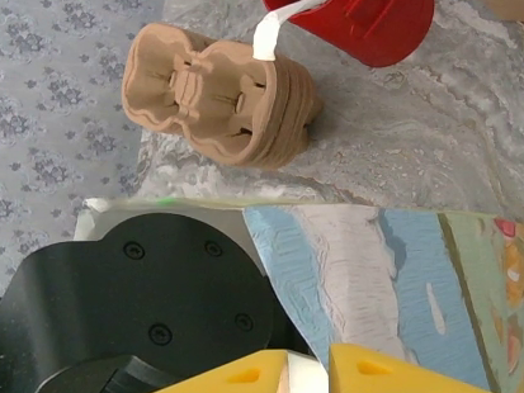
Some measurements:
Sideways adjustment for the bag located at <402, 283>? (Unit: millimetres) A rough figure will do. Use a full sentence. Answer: To be in line with the bag located at <402, 283>, the fingertips should slide 37 mm to the right.
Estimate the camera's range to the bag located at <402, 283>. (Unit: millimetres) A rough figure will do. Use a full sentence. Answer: Seen from the camera, the bag located at <402, 283> lies at a depth of 188 mm.
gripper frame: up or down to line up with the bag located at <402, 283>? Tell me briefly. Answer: Move down.
